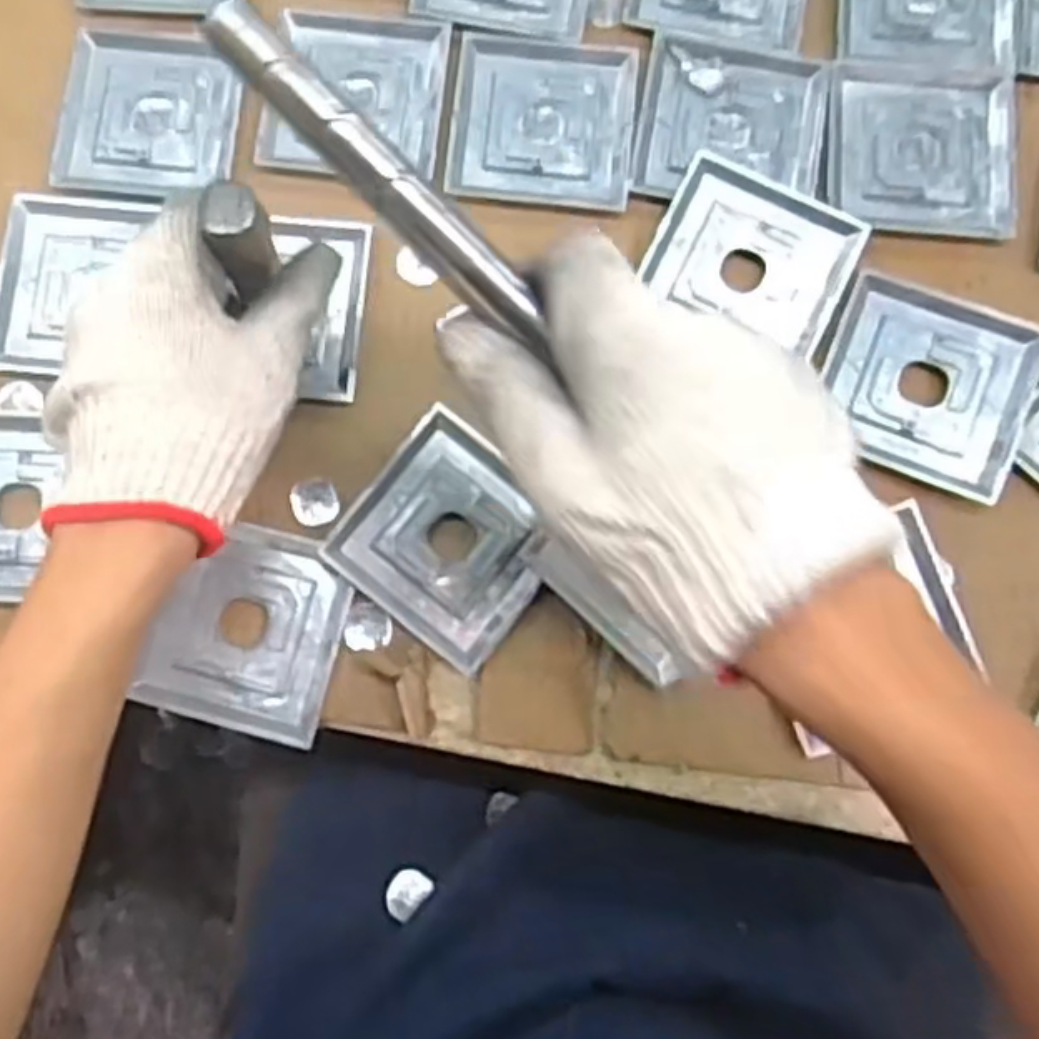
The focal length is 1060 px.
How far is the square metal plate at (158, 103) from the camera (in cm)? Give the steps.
Opposite edges: (60, 111), (240, 111)
Physical size ~ 9.3 cm
Apparent size = 240 - 60 = 180 px
Depth = focal length * physical size / apparent size = 1060 * 9.3 / 180 = 54.8 cm
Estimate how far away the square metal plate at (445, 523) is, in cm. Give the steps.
Opposite edges: (375, 480), (531, 604)
Physical size ~ 9.2 cm
Apparent size = sqrt((531 - 375)**2 + (604 - 480)**2) = 199 px
Depth = focal length * physical size / apparent size = 1060 * 9.2 / 199 = 49.0 cm
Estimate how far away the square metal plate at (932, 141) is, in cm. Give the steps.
Opposite edges: (827, 151), (1016, 151)
Physical size ~ 9.5 cm
Apparent size = 1016 - 827 = 189 px
Depth = focal length * physical size / apparent size = 1060 * 9.5 / 189 = 53.3 cm
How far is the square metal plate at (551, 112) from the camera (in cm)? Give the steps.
Opposite edges: (452, 113), (633, 133)
Physical size ~ 9.3 cm
Apparent size = sqrt((633 - 452)**2 + (133 - 113)**2) = 182 px
Depth = focal length * physical size / apparent size = 1060 * 9.3 / 182 = 54.2 cm
